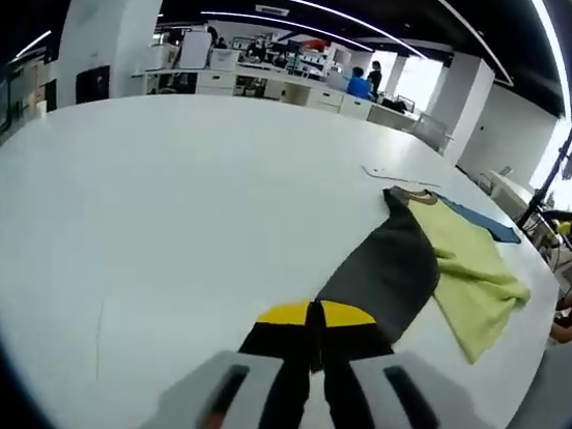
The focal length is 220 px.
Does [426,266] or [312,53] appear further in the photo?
[312,53]

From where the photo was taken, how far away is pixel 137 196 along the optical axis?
26.4 cm

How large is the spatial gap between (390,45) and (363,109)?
5.199m

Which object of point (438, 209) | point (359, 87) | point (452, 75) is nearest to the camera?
point (438, 209)

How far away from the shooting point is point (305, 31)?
16.519ft

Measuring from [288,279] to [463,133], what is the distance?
4.639 meters

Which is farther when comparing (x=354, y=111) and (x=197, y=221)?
(x=354, y=111)

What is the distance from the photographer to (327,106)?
210.1 cm

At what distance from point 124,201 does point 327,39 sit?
784.1 centimetres

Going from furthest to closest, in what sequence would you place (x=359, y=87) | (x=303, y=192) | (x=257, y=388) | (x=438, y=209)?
1. (x=359, y=87)
2. (x=438, y=209)
3. (x=303, y=192)
4. (x=257, y=388)

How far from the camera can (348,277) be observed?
21.7 cm

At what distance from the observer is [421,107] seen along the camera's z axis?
424.0 cm

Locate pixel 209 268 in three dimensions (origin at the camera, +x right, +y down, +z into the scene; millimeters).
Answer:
(-79, 55, 210)

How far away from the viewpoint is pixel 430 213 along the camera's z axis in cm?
37.6

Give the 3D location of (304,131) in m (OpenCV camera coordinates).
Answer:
(0.050, -0.246, 0.610)

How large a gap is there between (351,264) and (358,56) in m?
8.462

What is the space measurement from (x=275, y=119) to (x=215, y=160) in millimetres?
342

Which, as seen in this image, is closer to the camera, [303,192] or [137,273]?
[137,273]

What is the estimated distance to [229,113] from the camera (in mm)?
619

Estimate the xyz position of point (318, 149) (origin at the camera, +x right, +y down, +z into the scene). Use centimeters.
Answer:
(7.8, -15.8, 51.2)

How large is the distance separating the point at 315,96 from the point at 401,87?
4.605 m

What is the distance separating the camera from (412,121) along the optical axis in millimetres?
2473

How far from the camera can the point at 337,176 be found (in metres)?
0.422
